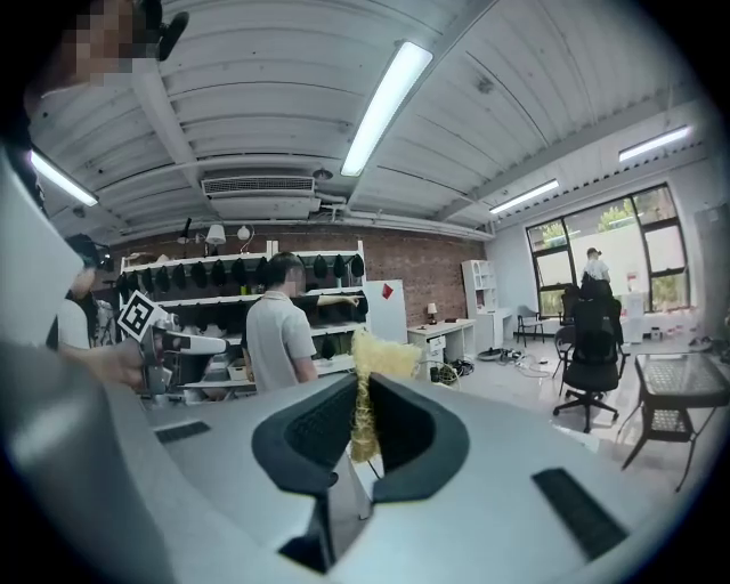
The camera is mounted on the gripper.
Which of the spot at pixel (211, 253) or the spot at pixel (431, 224) is the shorter distance from the camera?
A: the spot at pixel (431, 224)
B: the spot at pixel (211, 253)
Answer: B
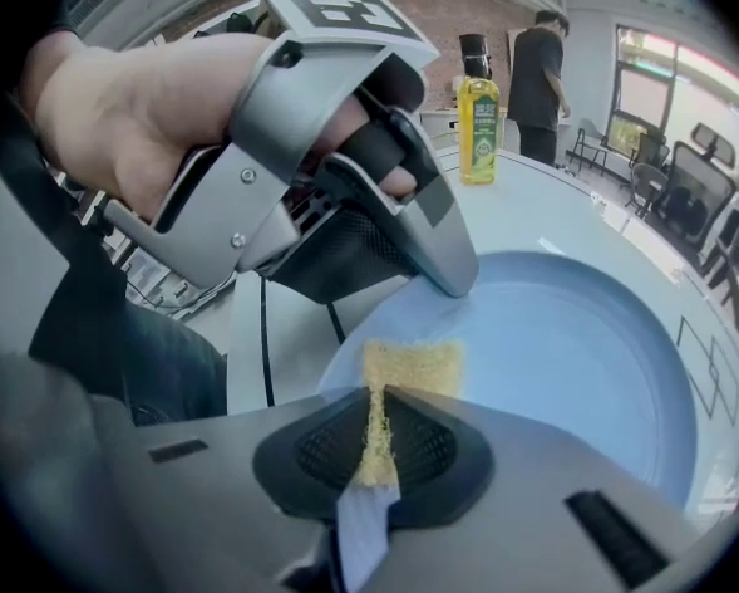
Which of the spot at pixel (310, 383) or the spot at pixel (467, 189) is the shorter distance from the camera?
A: the spot at pixel (467, 189)
B: the spot at pixel (310, 383)
Answer: B
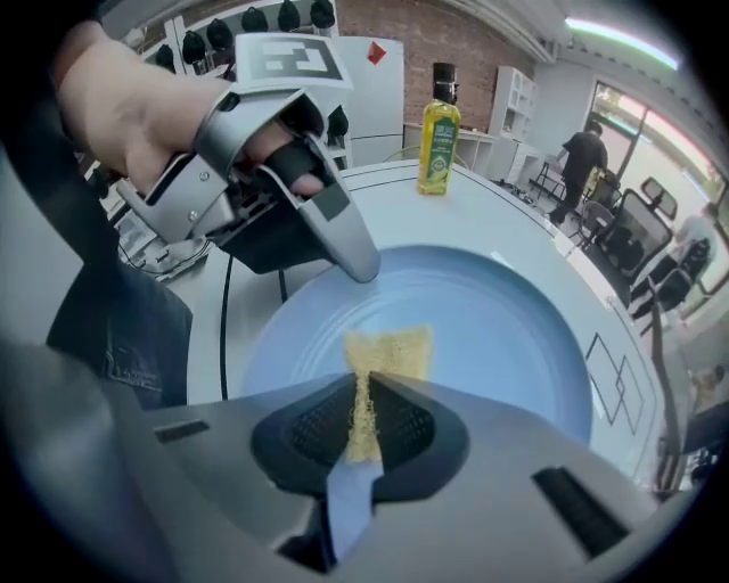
Which of the spot at pixel (229, 338) or the spot at pixel (221, 281) is the shorter distance from the camera?
A: the spot at pixel (221, 281)
B: the spot at pixel (229, 338)
Answer: B
